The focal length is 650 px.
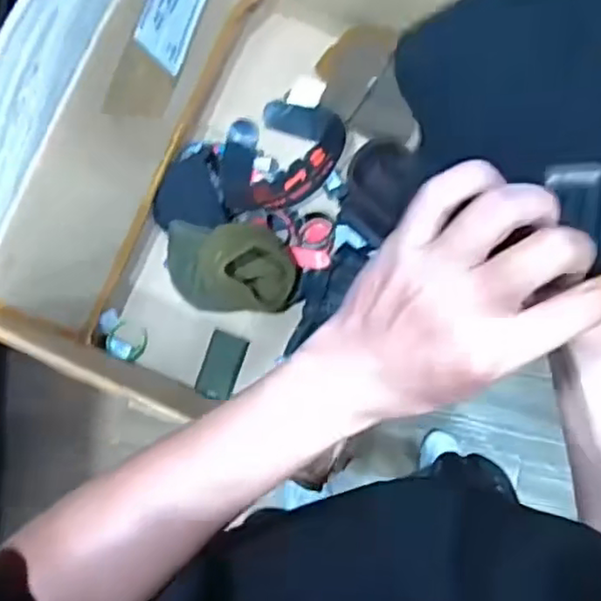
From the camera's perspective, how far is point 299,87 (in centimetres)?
115.8

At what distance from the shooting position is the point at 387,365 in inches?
11.42

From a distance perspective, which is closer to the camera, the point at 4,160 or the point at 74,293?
the point at 4,160

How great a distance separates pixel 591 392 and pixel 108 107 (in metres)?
0.773

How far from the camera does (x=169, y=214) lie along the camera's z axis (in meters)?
1.113

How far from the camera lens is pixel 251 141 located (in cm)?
114.8

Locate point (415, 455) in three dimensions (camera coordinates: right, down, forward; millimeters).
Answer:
(261, 353, 1431)

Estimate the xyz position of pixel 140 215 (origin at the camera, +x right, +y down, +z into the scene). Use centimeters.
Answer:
(-25.8, -13.4, 108.0)

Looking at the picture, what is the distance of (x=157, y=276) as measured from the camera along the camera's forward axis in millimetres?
1120

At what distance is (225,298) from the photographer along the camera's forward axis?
1021mm

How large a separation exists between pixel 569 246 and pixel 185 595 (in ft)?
0.811

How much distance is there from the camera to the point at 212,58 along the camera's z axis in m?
1.108

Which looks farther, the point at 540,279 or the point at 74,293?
the point at 74,293

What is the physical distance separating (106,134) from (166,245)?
0.230m

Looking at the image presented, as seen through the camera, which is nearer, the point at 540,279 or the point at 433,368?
the point at 540,279

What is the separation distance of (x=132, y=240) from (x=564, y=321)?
0.919 m

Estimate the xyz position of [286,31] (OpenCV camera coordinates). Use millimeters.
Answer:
(-21, -462, 1181)

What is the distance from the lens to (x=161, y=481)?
330 millimetres

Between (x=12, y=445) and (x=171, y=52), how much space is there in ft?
3.516

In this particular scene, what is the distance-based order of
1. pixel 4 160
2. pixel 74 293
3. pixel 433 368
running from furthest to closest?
pixel 74 293 → pixel 4 160 → pixel 433 368

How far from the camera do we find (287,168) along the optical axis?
1.145 metres

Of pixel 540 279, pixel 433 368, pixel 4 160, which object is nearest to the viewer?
pixel 540 279

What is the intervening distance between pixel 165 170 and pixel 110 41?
0.240m
